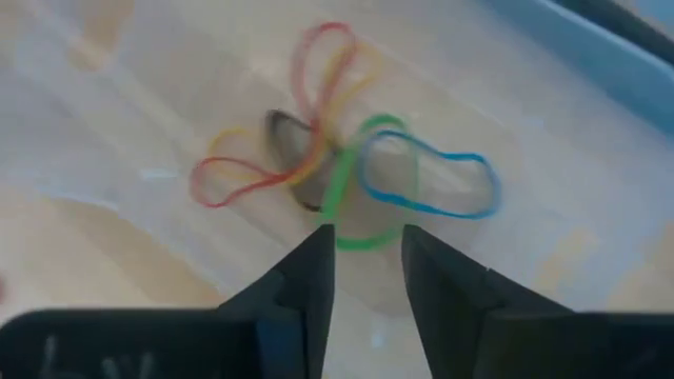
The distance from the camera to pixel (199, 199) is eight inches.
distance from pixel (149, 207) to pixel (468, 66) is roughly eight inches
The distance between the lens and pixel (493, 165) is seven inches.
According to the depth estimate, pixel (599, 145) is six inches from the camera.
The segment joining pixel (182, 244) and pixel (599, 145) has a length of nine inches.
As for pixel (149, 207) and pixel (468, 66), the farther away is pixel (149, 207).
